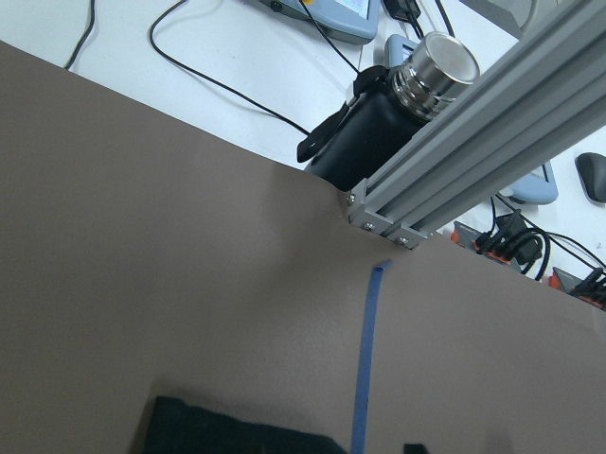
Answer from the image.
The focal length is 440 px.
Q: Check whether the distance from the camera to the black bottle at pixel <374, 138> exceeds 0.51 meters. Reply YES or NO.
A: NO.
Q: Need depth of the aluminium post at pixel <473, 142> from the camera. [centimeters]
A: About 26.9 centimeters.
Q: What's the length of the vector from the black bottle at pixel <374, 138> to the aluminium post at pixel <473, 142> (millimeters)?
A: My estimate is 87 millimeters.
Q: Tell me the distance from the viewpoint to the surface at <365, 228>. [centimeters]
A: 36.1 centimeters.
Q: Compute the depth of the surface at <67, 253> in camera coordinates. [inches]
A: Around 10.0 inches.
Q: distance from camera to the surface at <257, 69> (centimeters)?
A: That's 52.8 centimeters.
